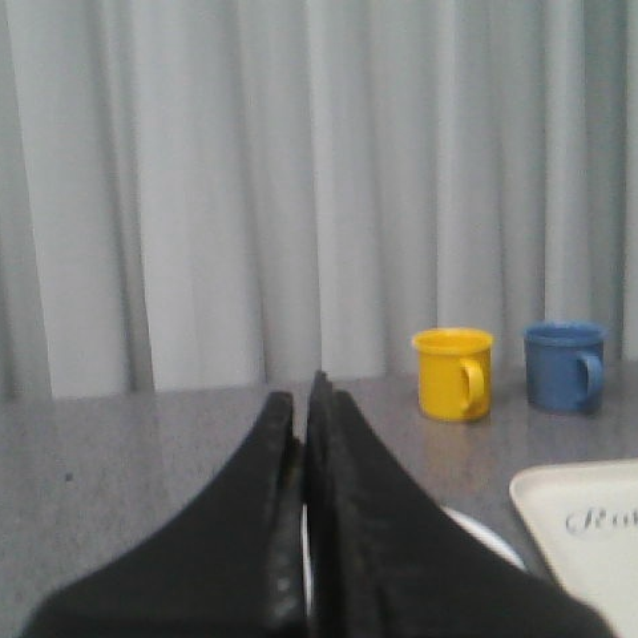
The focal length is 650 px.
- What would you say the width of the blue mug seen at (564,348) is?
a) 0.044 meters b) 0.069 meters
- b) 0.069 meters
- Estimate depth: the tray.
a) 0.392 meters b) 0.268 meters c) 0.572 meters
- a) 0.392 meters
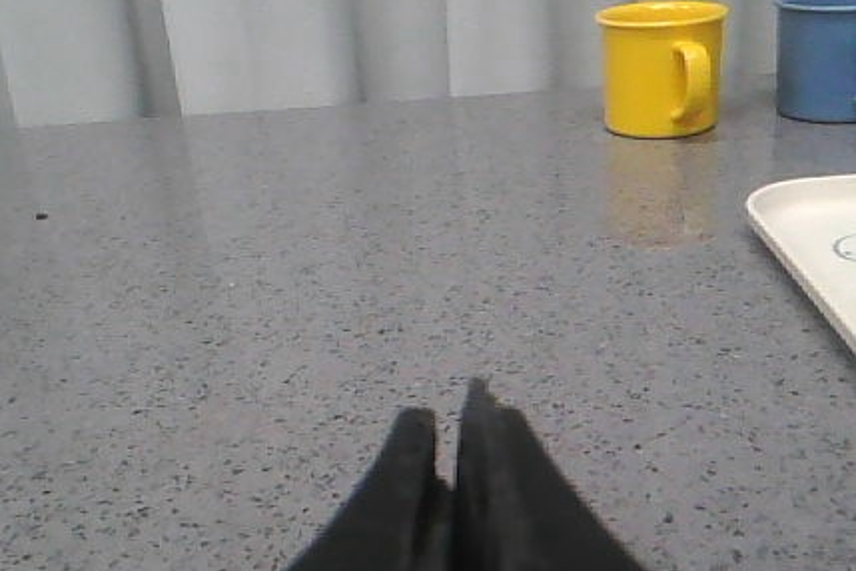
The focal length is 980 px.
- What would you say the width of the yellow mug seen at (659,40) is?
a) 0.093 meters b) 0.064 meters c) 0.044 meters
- b) 0.064 meters
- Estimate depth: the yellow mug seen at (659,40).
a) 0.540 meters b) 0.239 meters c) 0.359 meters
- a) 0.540 meters
